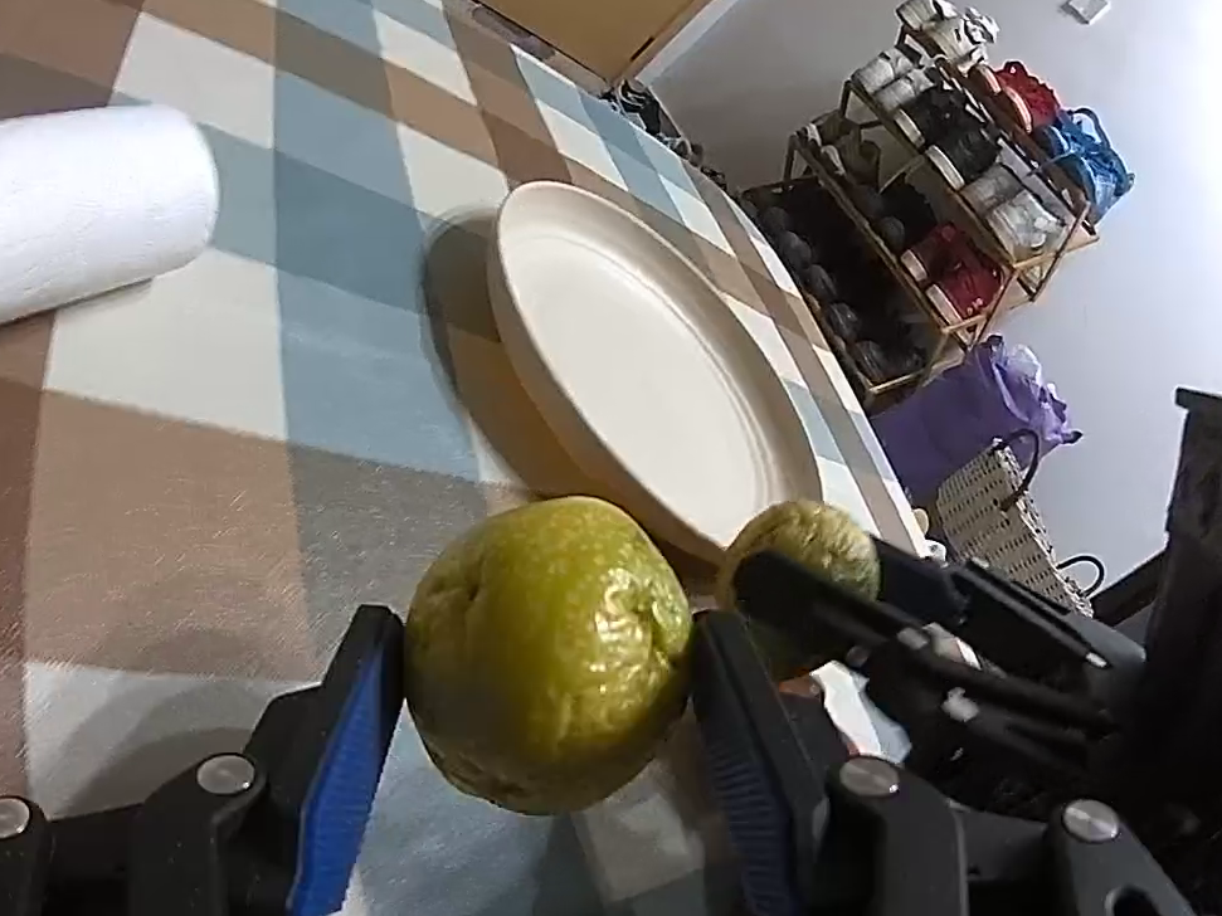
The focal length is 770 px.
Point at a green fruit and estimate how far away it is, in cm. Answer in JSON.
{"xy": [550, 625], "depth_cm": 10.2}
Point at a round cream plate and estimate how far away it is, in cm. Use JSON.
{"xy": [655, 388], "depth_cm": 33.9}
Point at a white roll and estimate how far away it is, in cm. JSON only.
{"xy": [39, 228], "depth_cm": 12.9}
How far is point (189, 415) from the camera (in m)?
0.173
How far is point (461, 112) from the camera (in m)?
0.387
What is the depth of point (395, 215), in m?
0.285
